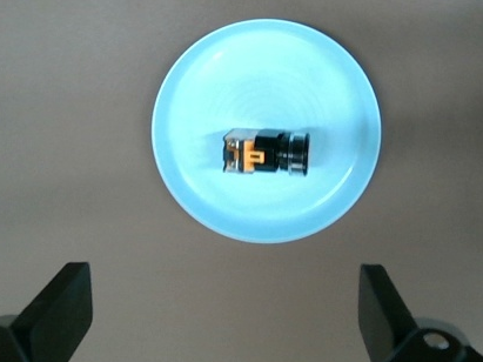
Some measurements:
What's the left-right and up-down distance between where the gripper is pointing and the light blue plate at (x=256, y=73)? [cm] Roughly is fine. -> 1 centimeter to the right, then 8 centimeters up
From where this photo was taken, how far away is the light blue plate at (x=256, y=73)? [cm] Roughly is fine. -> 38 centimeters
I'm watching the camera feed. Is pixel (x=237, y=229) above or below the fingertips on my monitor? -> above
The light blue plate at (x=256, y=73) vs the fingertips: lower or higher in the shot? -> higher
